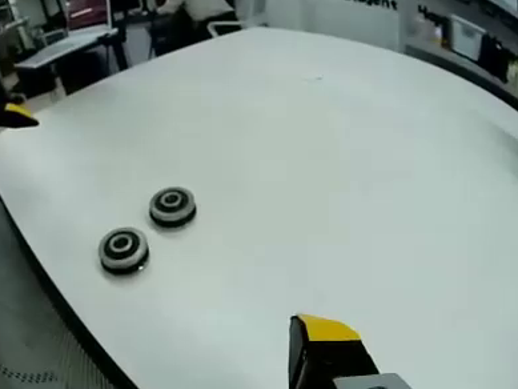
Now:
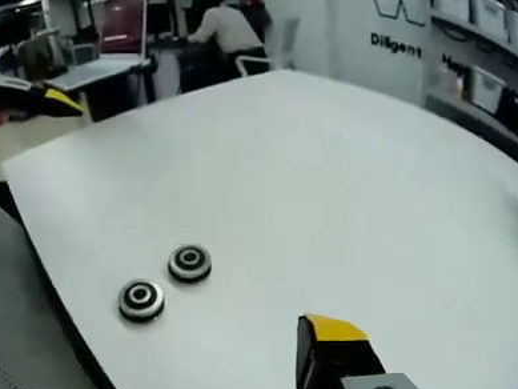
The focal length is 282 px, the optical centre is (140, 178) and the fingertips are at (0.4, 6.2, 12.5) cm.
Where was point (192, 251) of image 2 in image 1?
[173, 193]
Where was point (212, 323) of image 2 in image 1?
[202, 266]
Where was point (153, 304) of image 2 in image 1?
[136, 252]
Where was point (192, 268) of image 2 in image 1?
[175, 210]
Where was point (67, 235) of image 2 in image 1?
[44, 201]
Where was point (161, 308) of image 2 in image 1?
[146, 256]
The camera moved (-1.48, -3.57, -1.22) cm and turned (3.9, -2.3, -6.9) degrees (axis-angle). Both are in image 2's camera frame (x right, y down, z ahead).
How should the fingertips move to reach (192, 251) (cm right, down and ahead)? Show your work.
Match in image 1: (173, 193)
Lens distortion: small
With the camera's turn undone = (173, 193) rotated by (-3.9, 2.3, 6.9) degrees = (182, 217)
Shift in y = 217 − 251 = -34 px
Pixels from centre = 217 − 178 = 39 px
Depth = (focal length × move down − pixels from centre × move ahead) / shift = (282 × (-3.57) − 39 × (-1.22)) / (-34) = (-1006.74 − (-47.58)) / (-34) = -959.16 / (-34) = 28.2 cm
Right of the camera ≈ 5.4 cm
Down from the camera ≈ 7.6 cm
Offset = (right, down, depth) − fingertips = (5.4, 7.6, 28.2) − (0.4, 6.2, 12.5) = (5.0, 1.4, 15.7) cm
Is that point where the fingertips would close? no
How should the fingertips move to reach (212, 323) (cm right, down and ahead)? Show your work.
Match in image 1: (202, 266)
Lens distortion: too large to triangulate
Depth ≈ 22.5 cm
Right of the camera ≈ 6.5 cm
Down from the camera ≈ 13.1 cm
Offset = (right, down, depth) − fingertips = (6.5, 13.1, 22.5) − (0.4, 6.2, 12.5) = (6.1, 6.9, 10.0) cm
Is that point where the fingertips would close? no
